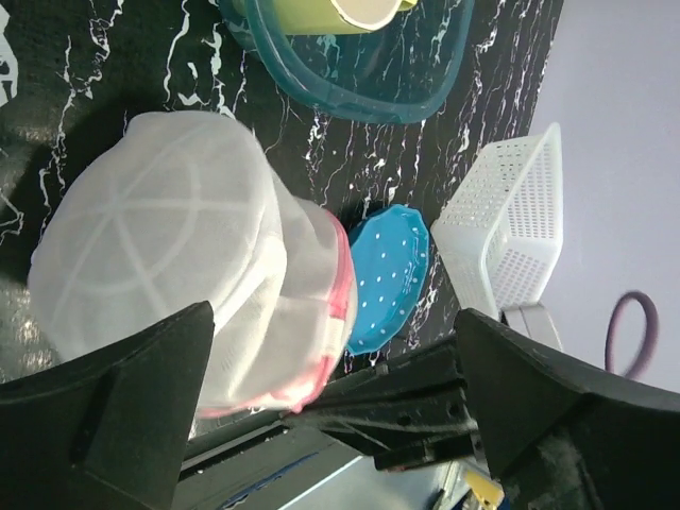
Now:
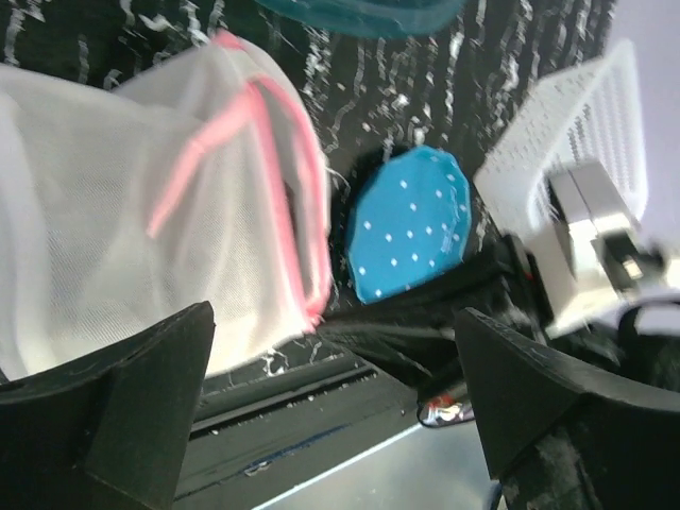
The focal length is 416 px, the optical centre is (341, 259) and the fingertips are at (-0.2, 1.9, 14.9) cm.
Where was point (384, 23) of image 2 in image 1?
[387, 115]
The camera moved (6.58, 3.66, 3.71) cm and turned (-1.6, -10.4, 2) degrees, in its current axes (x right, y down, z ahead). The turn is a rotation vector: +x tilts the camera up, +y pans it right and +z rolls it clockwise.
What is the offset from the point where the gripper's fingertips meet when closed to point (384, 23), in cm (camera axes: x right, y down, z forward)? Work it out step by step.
In image 1: (387, 115)
Lens distortion: small
With the camera's turn undone = (387, 115) rotated by (1.6, 10.4, -2) degrees = (461, 93)
Parallax in x = 461 - 384 = 77 px
Pixels from centre = 461 - 341 = 120 px
Depth = (focal length × move right - pixels from centre × move ahead) / parallax = (416 × 6.58 - 120 × 3.71) / 77 = (2737.28 - 445.2) / 77 = 2292.08 / 77 = 29.8 cm
Right of the camera = (x - centre x) × depth / focal length = (384 - 341) × 29.8 / 416 = 3.1 cm
Down from the camera = (y - centre y) × depth / focal length = (23 - 259) × 29.8 / 416 = -16.9 cm
From the fingertips = (right, down, depth) - fingertips = (3.1, -16.9, 29.8) - (-0.2, 1.9, 14.9) = (3.3, -18.8, 14.9) cm
Is that point where the fingertips would close? no
